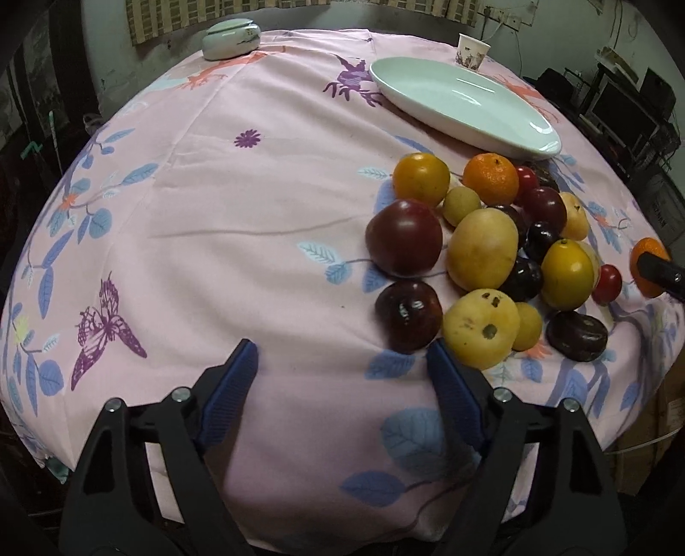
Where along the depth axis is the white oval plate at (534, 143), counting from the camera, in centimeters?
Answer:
~23.8 cm
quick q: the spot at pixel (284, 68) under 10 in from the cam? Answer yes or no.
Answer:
no
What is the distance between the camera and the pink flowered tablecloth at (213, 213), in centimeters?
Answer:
~15.8 cm
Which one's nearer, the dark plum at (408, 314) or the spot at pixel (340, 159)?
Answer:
the dark plum at (408, 314)
